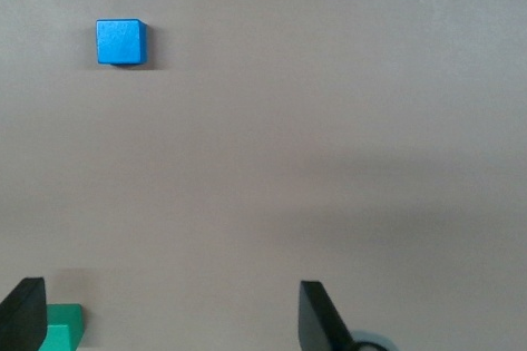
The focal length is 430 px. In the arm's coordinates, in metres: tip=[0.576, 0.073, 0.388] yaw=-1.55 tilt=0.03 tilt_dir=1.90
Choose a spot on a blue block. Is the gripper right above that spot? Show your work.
Blue block: pixel (119, 37)
Spot straight below the gripper: (204, 142)
Gap right in the image: about -0.091 m
Gap up in the image: about 0.129 m
Image right, in the arm's axes = (cos(yaw), sin(yaw)) = (cos(-1.55), sin(-1.55)) = (0.021, -1.000)
Image up, in the arm's axes = (-sin(yaw), cos(yaw)) = (1.000, 0.021)
Move = gap right * image right + gap up * image up = -0.091 * (0.021, -1.000) + 0.129 * (1.000, 0.021) = (0.127, 0.094) m
New position = tip + move = (0.576, 0.073) + (0.127, 0.094) = (0.703, 0.167) m
Length of the move = sqrt(0.127^2 + 0.094^2) = 0.158 m
Lined up (within 0.02 m)? 0.158 >= 0.02, so no
